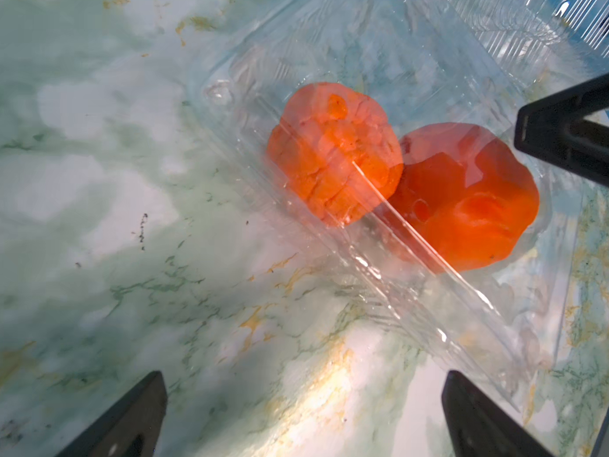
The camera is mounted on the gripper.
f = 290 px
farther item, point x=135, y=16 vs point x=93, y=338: point x=135, y=16
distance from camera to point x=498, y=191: 13.2 centimetres
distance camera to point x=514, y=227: 13.7 centimetres
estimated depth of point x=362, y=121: 13.4 centimetres
